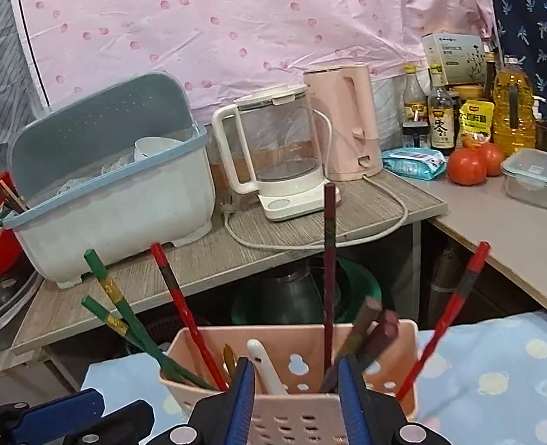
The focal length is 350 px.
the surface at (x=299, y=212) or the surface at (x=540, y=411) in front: surface at (x=540, y=411)
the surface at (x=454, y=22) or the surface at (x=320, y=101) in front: surface at (x=320, y=101)
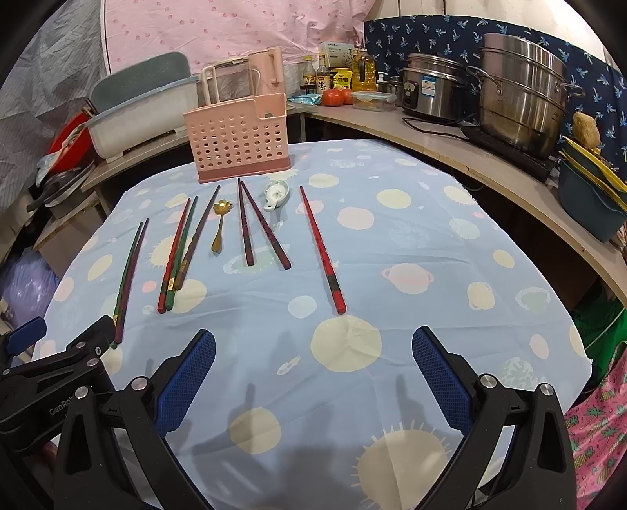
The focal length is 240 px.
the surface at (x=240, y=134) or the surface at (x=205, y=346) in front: surface at (x=205, y=346)
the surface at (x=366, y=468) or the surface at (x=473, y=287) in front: surface at (x=366, y=468)
